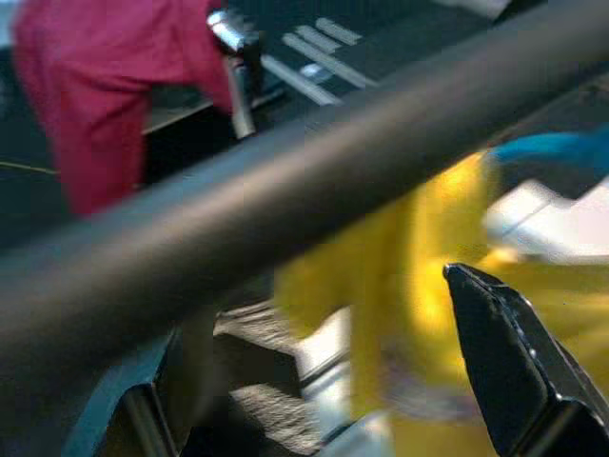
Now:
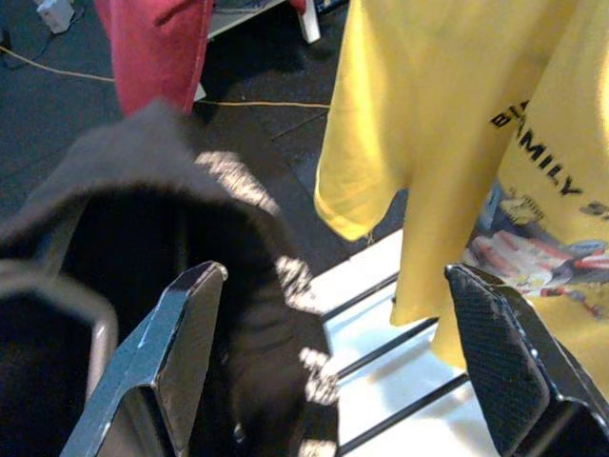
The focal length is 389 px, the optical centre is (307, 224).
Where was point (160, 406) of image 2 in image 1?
on the gripper
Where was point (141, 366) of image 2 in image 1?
on the gripper
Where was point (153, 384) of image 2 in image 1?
on the gripper
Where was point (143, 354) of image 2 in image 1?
on the gripper
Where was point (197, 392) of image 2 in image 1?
on the gripper
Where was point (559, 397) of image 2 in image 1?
on the gripper
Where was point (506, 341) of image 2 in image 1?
on the gripper
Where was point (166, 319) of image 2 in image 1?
on the gripper
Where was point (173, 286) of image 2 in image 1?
on the gripper
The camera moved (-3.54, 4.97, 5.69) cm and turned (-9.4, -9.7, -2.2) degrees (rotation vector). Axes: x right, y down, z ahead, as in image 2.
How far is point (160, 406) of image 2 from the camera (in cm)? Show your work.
Match in image 1: it moves with the camera, so can't triangulate
Depth ≈ 6.8 cm
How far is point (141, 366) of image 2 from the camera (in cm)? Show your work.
Match in image 1: it moves with the camera, so can't triangulate
Depth ≈ 7.0 cm
